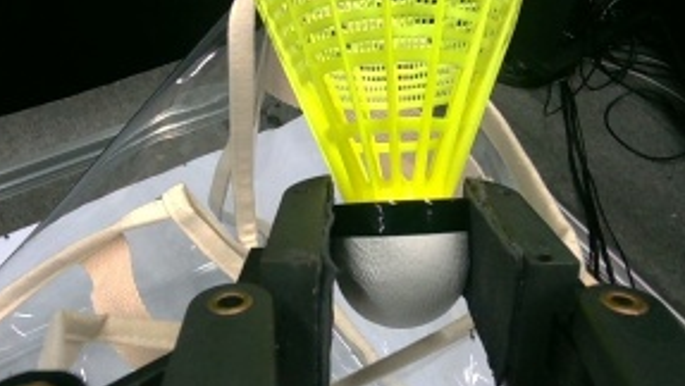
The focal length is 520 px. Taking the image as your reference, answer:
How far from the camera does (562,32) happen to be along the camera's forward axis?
146.4 cm

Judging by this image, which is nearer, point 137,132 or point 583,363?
point 583,363

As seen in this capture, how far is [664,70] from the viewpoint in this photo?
5.389 ft

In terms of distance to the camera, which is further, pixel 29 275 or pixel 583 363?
pixel 29 275

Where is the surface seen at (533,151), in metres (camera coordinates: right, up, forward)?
(0.507, 0.111, 1.362)

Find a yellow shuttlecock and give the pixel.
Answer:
[385, 48]

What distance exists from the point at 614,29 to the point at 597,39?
0.095 metres

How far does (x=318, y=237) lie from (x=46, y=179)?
1265 millimetres

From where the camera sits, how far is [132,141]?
0.247 meters

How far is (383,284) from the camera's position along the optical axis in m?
0.093

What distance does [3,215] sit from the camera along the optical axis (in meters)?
1.106

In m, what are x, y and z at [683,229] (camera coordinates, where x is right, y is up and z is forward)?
(0.841, -0.091, 1.249)

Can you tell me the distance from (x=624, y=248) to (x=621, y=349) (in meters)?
1.307

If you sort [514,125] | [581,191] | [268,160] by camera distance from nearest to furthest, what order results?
[268,160]
[581,191]
[514,125]

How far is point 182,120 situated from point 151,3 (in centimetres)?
100.4

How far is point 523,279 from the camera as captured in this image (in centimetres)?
7.4

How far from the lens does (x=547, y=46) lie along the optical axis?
4.845 feet

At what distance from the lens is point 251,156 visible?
25.9 cm
